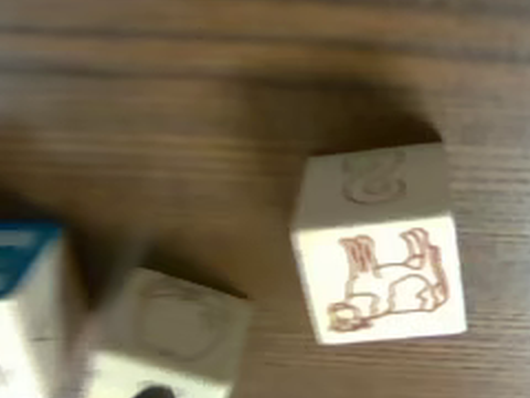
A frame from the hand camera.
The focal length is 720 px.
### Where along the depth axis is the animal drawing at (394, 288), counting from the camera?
about 13.9 centimetres

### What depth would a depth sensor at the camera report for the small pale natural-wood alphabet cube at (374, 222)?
about 13.3 centimetres

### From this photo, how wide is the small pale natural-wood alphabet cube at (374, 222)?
about 3.0 centimetres

